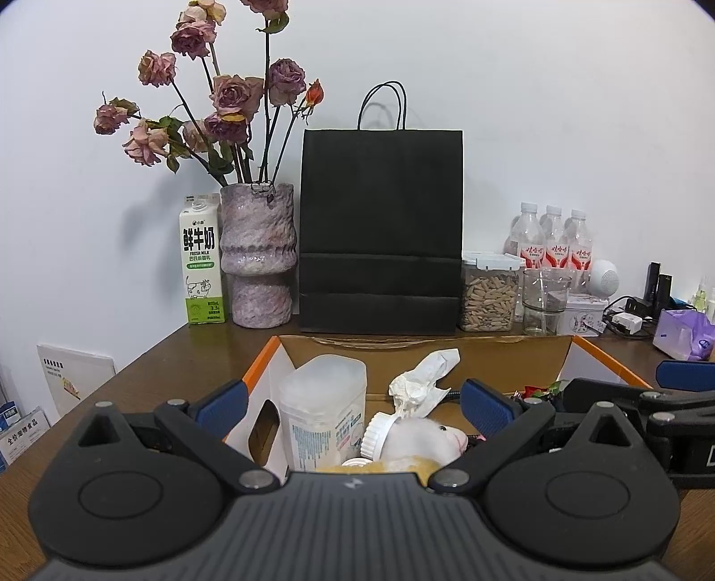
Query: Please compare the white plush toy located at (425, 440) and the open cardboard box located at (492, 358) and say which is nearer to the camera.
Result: the white plush toy
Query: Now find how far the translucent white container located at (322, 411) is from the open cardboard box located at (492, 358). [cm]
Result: about 20.4 cm
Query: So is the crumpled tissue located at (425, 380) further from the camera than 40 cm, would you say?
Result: no
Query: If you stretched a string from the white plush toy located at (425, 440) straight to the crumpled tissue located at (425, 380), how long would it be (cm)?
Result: about 11.3 cm
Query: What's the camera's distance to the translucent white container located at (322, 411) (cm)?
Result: about 20.0 cm
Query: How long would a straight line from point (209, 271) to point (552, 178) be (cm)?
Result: about 68.1 cm
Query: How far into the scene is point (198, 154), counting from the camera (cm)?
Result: about 48.7 cm
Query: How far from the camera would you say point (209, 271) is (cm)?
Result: about 54.6 cm
